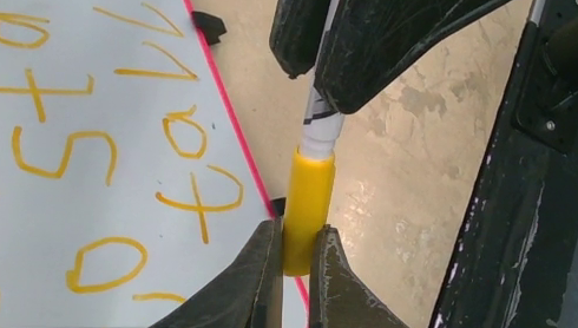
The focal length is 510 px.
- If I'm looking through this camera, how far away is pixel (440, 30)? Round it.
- 11 cm
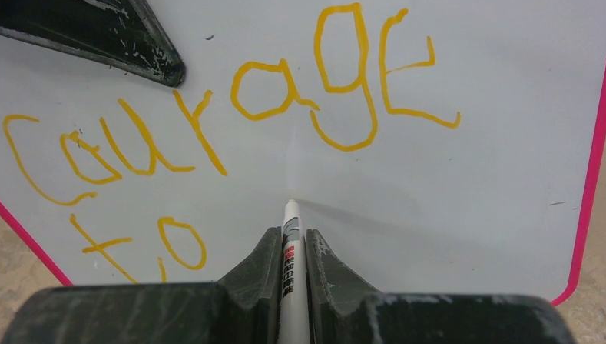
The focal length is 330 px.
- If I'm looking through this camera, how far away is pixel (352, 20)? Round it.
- 15 cm
